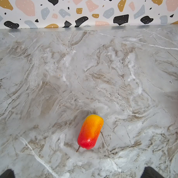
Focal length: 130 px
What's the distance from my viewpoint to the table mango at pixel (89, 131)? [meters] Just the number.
0.278
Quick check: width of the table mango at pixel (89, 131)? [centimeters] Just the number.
4.1
